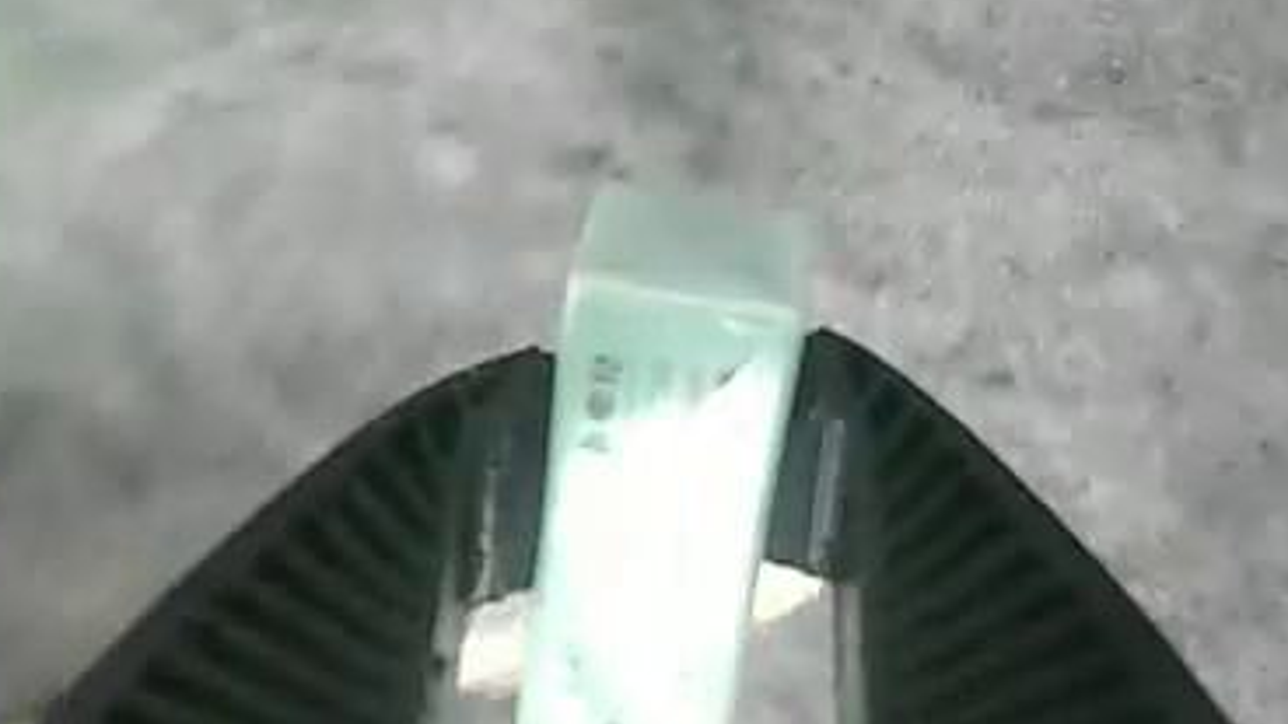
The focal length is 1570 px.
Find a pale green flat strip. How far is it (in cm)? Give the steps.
Pixel: (649, 599)
Opposite edges: (538, 558), (755, 597)
Size in pixels = √((755 - 538)² + (597 - 558)²) = 220 px
Real size ≈ 1.7 cm
Distance from the camera = focal length × real size / size in pixels = 1570 × 1.7 / 220 = 12.1 cm
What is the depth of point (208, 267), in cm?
18.4
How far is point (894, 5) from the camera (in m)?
0.168
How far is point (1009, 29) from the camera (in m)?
0.169
